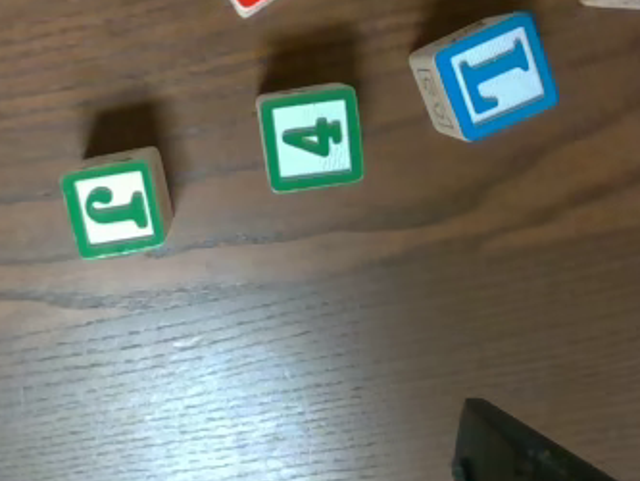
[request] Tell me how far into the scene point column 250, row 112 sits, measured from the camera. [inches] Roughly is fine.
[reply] 9 inches.
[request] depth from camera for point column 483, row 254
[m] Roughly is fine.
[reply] 0.25 meters.
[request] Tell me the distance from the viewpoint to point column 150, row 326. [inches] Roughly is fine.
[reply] 9 inches.
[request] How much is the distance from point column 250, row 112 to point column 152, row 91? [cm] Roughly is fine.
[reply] 4 centimeters.
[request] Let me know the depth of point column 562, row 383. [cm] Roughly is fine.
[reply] 27 centimeters.
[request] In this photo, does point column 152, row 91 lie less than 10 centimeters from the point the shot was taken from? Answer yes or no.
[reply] No.
